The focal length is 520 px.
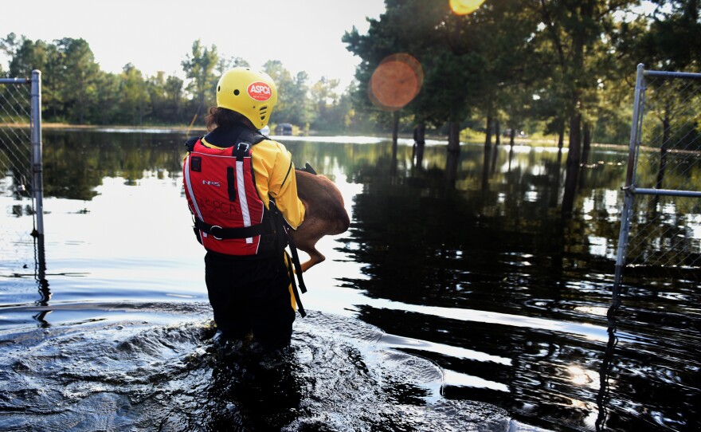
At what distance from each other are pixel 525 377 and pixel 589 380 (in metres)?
0.49

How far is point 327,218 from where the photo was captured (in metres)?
3.93

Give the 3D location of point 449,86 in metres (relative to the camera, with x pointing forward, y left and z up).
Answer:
(29.14, -5.51, 7.19)

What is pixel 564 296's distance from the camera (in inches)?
241

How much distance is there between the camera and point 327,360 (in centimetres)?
403

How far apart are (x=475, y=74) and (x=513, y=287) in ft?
79.7

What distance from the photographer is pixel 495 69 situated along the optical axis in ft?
94.3

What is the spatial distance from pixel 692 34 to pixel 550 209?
15.4 m

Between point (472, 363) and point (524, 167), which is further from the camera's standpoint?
point (524, 167)

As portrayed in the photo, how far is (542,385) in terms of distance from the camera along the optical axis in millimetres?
3816

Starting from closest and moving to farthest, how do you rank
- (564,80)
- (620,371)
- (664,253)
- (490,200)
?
1. (620,371)
2. (664,253)
3. (490,200)
4. (564,80)

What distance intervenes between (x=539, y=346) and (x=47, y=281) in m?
5.40

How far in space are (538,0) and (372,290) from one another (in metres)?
28.2

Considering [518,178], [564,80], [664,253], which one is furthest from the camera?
[564,80]

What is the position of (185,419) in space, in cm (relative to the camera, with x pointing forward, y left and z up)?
(309, 97, -120)

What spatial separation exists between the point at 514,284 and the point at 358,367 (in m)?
3.29

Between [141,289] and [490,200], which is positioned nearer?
[141,289]

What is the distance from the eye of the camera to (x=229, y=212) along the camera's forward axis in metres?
3.46

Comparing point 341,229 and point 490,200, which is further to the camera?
point 490,200

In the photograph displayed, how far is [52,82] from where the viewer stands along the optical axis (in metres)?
78.1

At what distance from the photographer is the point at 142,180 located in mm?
16734

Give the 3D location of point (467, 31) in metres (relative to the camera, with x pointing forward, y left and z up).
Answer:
(31.72, -7.11, 11.16)

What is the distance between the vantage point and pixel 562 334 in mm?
4902
